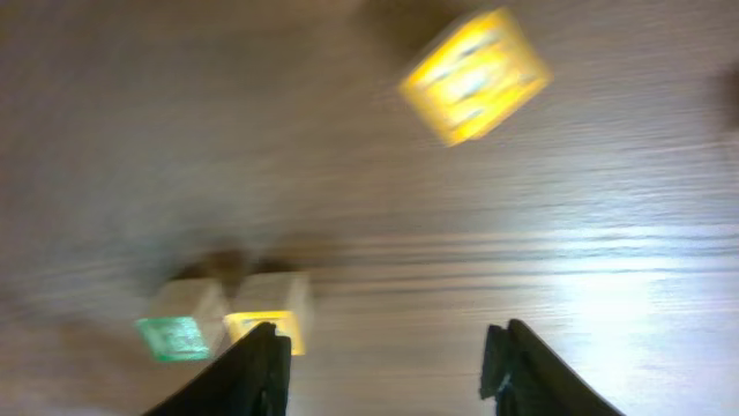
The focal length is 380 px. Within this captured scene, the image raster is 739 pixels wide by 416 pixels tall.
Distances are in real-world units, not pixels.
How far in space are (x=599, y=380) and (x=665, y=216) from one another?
117 mm

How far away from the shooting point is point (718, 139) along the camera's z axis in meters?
0.159

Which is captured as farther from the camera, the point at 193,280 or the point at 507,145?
the point at 193,280

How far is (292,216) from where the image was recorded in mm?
187

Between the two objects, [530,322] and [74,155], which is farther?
[530,322]

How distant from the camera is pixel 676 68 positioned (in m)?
0.147

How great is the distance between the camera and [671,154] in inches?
6.40

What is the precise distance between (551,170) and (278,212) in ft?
0.426

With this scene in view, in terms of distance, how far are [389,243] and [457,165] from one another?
0.171ft

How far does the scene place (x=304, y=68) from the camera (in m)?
0.155

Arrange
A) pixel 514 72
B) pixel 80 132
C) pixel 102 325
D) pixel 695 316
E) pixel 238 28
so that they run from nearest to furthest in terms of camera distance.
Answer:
pixel 514 72 → pixel 238 28 → pixel 80 132 → pixel 695 316 → pixel 102 325

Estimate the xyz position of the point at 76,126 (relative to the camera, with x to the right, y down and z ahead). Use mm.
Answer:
(-134, -37, 172)

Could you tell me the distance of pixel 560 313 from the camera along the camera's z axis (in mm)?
207

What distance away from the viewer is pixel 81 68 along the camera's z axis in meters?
0.160

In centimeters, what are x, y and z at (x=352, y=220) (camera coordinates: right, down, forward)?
(-0.7, 0.7, 18.6)

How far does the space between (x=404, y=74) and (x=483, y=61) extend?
4.0 cm

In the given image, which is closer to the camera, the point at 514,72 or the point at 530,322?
the point at 514,72

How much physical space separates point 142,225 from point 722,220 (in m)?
0.286

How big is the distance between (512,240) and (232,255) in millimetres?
146

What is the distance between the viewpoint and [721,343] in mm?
211

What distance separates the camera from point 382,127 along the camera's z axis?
16.4 centimetres

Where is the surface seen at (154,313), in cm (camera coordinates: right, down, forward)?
(-10.8, 5.4, 18.9)

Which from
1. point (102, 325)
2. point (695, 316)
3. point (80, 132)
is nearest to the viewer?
point (80, 132)
